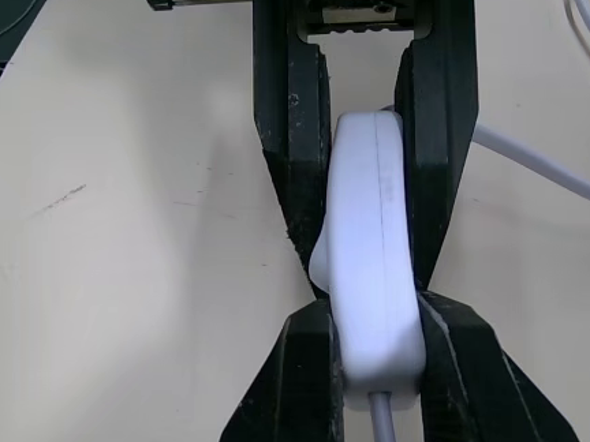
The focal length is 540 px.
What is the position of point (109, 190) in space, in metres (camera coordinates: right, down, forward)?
(-0.062, -0.010, 0.186)

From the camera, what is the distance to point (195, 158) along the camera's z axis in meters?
0.196

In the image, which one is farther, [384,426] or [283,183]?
[283,183]

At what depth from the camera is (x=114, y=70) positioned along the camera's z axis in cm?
21.4

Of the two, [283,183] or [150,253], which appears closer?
[283,183]

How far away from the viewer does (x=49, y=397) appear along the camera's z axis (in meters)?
0.149

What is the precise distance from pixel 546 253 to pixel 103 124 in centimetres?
16.6

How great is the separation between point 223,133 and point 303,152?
0.332 feet

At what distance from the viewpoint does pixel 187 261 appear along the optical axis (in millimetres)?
175

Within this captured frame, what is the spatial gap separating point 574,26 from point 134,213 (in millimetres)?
221

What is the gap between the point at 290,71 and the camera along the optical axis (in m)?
0.112

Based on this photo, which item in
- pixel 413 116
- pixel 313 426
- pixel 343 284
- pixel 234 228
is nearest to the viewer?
pixel 313 426

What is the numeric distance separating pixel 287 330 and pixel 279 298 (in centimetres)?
9.3

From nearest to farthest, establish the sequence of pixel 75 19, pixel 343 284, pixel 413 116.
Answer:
1. pixel 343 284
2. pixel 413 116
3. pixel 75 19

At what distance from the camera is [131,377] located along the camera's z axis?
0.154 m

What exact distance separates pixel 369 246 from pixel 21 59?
18.4cm

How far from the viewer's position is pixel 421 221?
105 millimetres

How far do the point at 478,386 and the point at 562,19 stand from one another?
0.818 feet

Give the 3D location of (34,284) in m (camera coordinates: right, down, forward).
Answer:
(-0.080, 0.020, 0.167)

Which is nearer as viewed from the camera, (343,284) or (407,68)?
(343,284)

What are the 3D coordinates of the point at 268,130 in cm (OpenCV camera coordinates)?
(-0.5, -1.8, 11.0)

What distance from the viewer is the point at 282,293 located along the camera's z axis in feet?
0.563

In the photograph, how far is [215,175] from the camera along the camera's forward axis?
0.193 m
